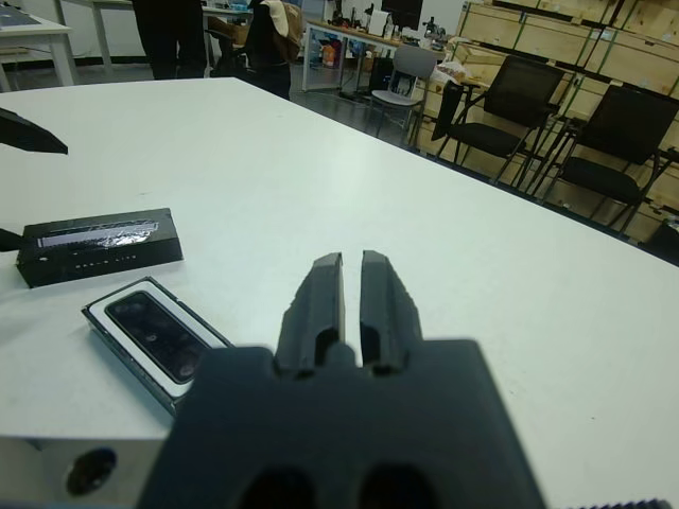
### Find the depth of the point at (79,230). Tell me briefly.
Looks like 26.6 centimetres.

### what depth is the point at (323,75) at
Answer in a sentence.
It's roughly 393.6 centimetres from the lens.

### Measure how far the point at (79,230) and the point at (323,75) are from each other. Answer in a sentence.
My estimate is 440.1 centimetres.

